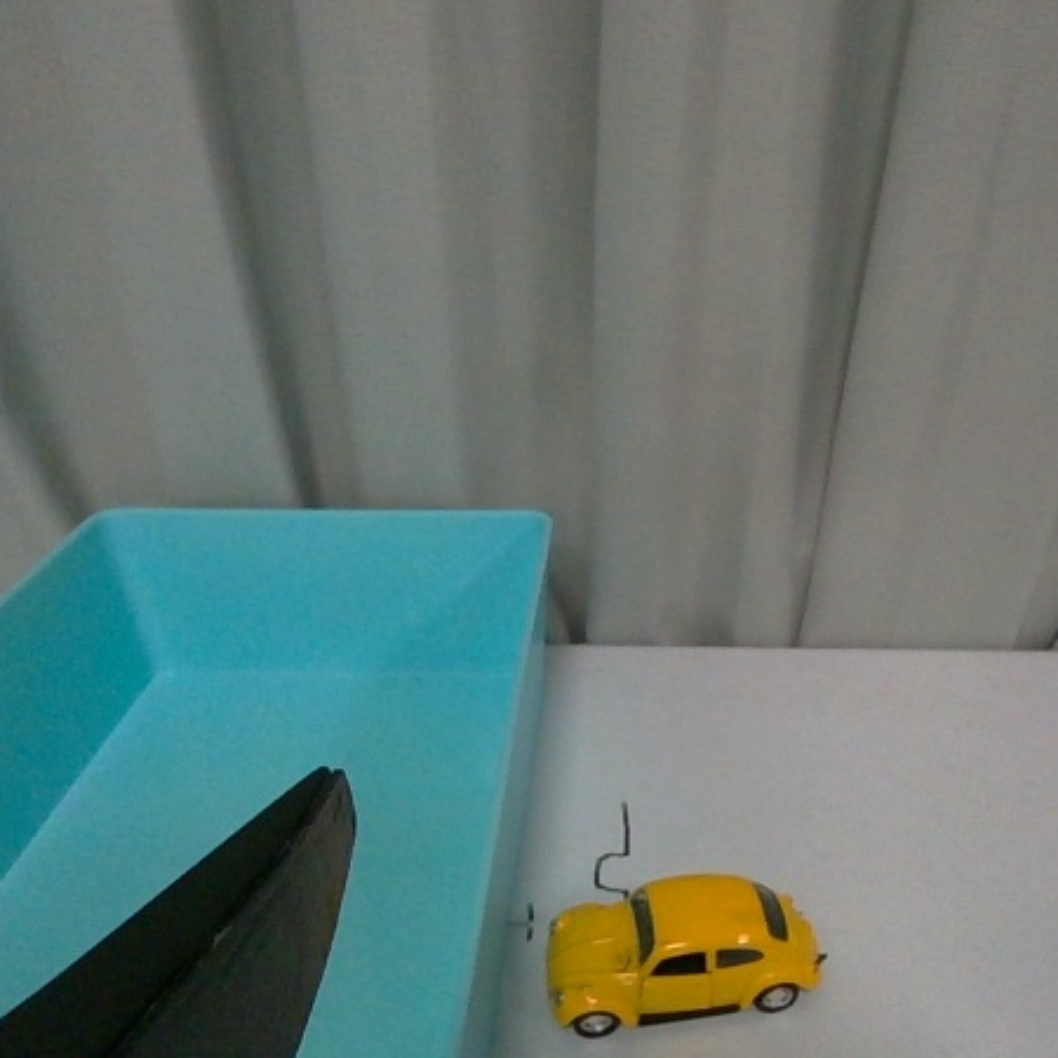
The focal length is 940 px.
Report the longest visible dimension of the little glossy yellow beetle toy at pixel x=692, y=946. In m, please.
0.101 m.
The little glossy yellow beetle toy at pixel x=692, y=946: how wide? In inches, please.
2.0 in.
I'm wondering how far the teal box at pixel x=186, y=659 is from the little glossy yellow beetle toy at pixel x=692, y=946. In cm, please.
34.2 cm.
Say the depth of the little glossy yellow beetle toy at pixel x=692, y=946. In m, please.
0.340 m.
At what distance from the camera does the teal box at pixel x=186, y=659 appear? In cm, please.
52.7 cm.
